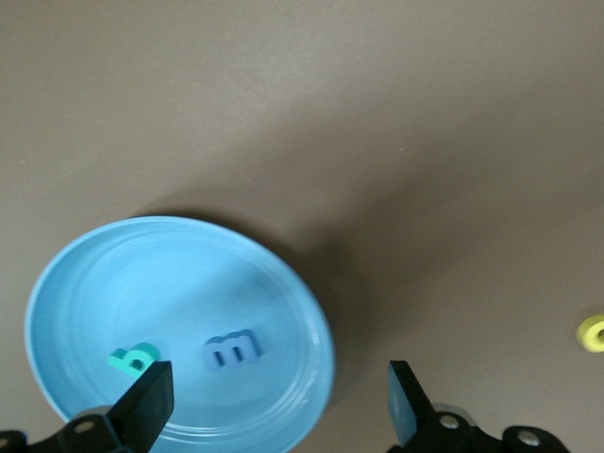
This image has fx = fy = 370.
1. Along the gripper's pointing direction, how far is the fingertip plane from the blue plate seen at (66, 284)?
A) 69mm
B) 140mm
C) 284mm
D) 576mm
A)
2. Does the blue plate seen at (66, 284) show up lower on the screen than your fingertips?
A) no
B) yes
A)
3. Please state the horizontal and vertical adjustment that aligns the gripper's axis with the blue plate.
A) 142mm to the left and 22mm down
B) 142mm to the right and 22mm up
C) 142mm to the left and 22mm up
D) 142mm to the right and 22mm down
C)
